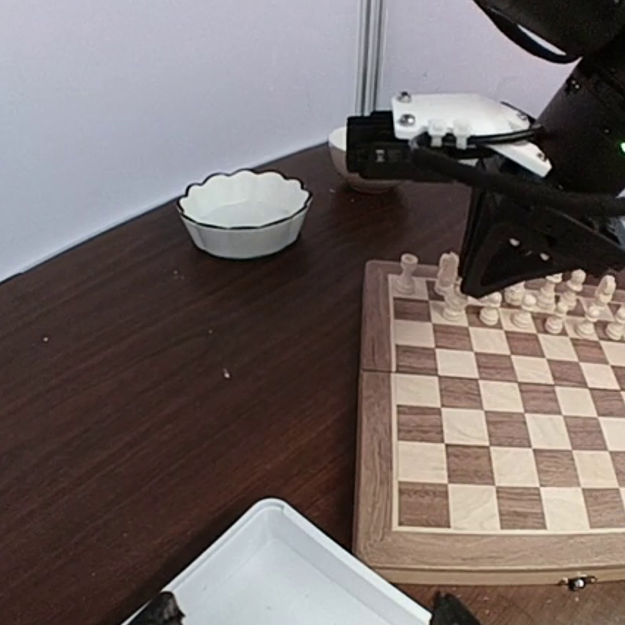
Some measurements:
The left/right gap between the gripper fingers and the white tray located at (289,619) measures 0.009 m to the left.
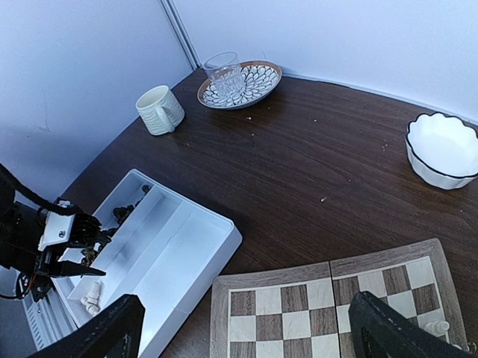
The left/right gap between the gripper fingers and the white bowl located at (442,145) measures 0.326 m to the right.
